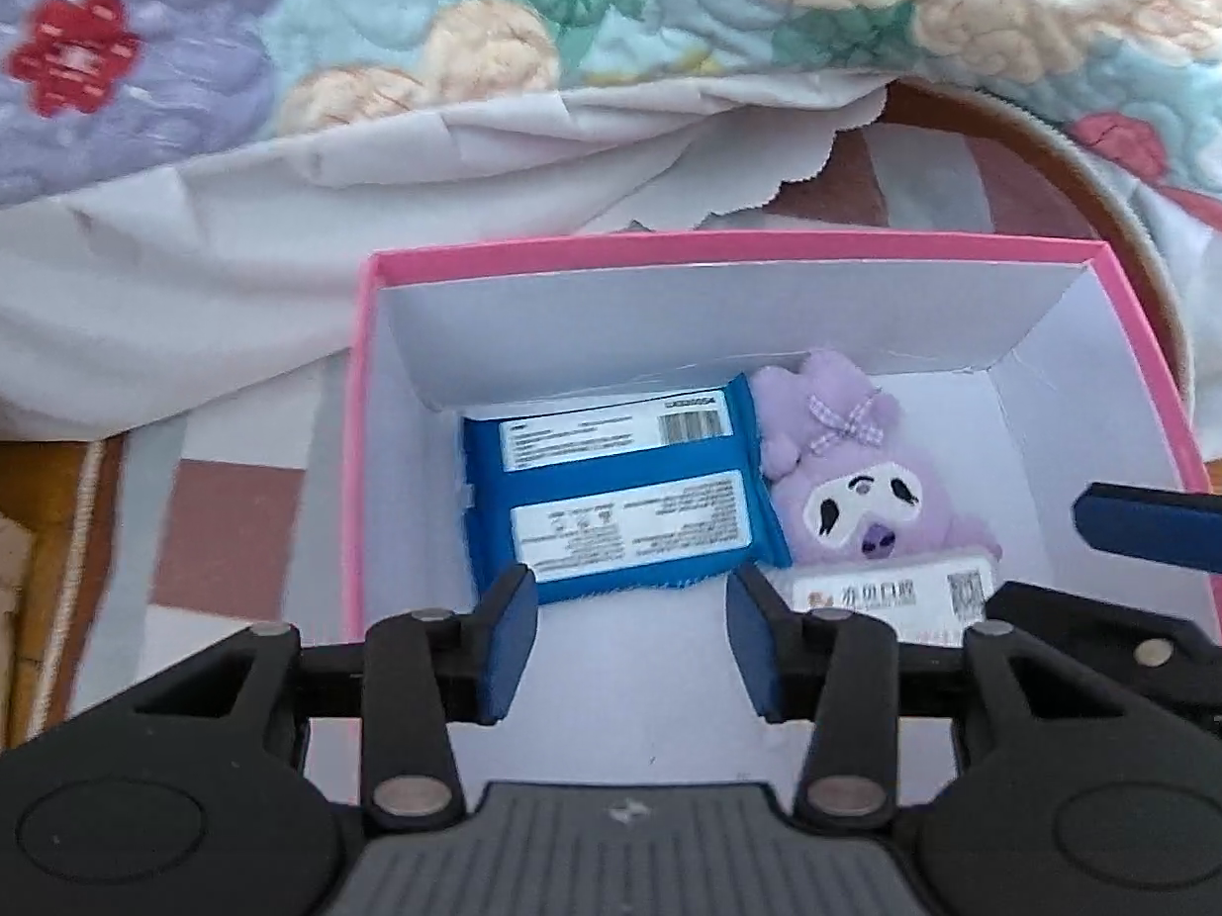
1. If the camera had to face the white bed skirt squarely, which way would it rotate, right or left?
left
2. The gripper is over the orange-and-white packet at pixel (891, 596) and must go to the blue wipes pack. Which way across the image should it move, right or left?
left
3. If the items were listed from top to bottom as they appear in the image, would the white bed skirt come after the orange-and-white packet at pixel (891, 596)?
no
4. To crop away whatever lies beyond the white bed skirt, on the side opposite the orange-and-white packet at pixel (891, 596), which edge of the image would you trim, right or left?
left
5. If the gripper ignored the item closer to the image's top edge, which of the white bed skirt or the purple plush toy would it pick?
the purple plush toy
